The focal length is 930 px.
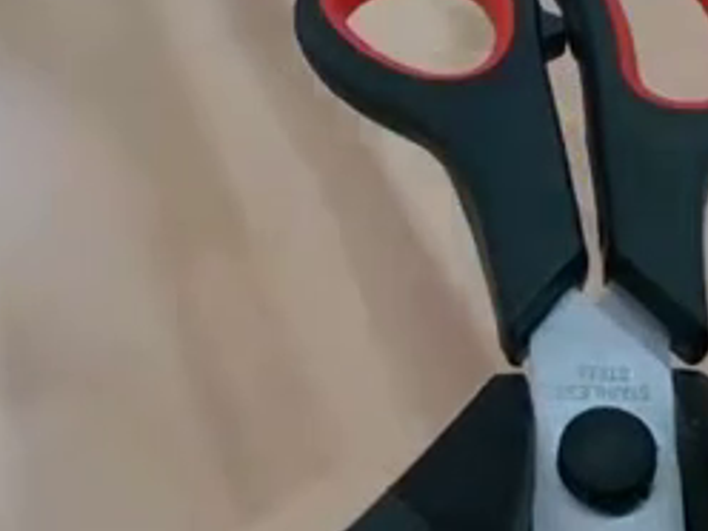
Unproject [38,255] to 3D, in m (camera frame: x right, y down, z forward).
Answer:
(-0.103, -0.003, 0.329)

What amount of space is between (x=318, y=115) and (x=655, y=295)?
206 mm

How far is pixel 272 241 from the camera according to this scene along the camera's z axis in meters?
0.28

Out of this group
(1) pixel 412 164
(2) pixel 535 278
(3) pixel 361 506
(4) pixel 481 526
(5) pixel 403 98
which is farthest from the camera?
(1) pixel 412 164

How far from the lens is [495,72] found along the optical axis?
129mm

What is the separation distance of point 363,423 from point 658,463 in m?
0.15

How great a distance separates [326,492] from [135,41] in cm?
20.4

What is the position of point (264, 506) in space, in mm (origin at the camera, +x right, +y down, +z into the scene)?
(-21, 61, 241)

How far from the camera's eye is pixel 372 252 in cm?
26.2

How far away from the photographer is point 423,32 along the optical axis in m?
0.29

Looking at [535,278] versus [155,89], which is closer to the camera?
[535,278]

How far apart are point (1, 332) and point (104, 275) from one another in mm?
40

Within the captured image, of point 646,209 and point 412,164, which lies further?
point 412,164

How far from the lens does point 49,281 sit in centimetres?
32.0

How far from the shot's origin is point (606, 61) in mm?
126

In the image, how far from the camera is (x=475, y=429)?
8.8cm

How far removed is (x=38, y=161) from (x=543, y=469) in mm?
297

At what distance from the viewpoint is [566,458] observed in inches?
3.57

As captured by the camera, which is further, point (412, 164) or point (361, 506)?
point (412, 164)

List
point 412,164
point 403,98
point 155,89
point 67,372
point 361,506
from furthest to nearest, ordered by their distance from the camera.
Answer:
point 155,89 → point 67,372 → point 412,164 → point 361,506 → point 403,98

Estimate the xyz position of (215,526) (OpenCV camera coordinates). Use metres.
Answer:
(-0.034, 0.066, 0.245)

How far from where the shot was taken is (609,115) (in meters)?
0.12

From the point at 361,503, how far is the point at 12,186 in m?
0.20
